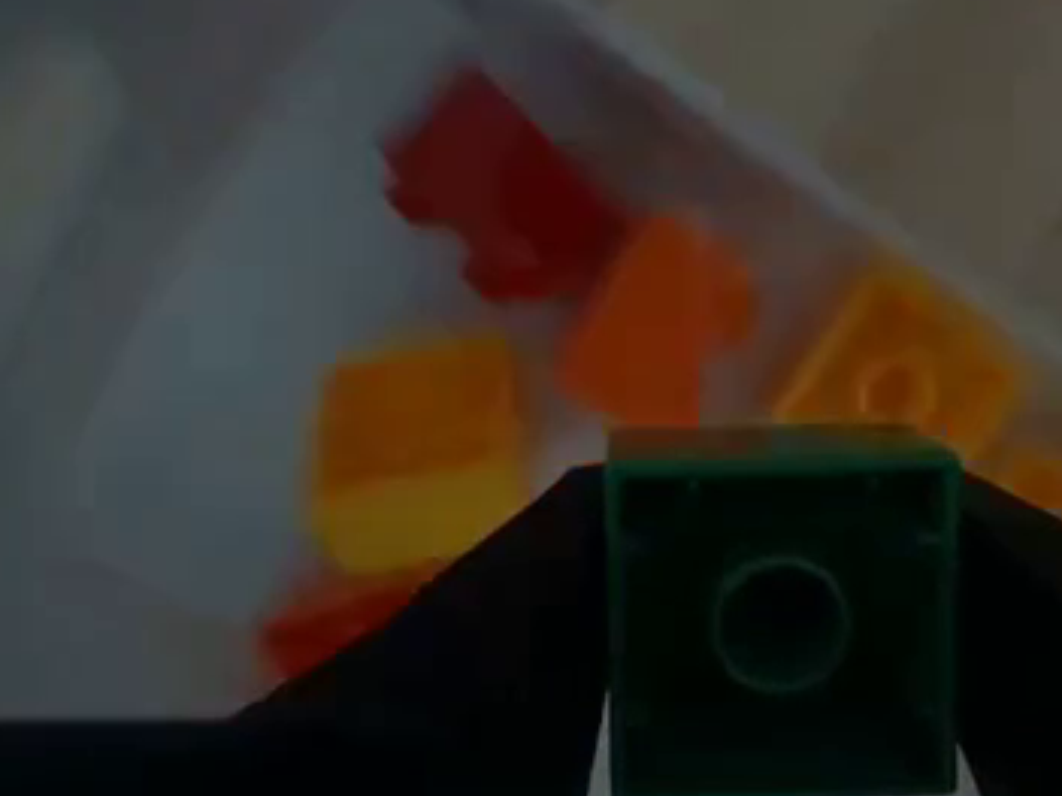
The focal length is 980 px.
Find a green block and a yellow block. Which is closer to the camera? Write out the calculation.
Green block: pixel (779, 525), depth ~ 8.5 cm
Yellow block: pixel (416, 452), depth ~ 15.4 cm
Comparison: 8.5 < 15.4
Answer: green block
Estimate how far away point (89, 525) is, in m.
0.190
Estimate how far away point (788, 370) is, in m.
0.194
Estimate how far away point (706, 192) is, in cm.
18.9
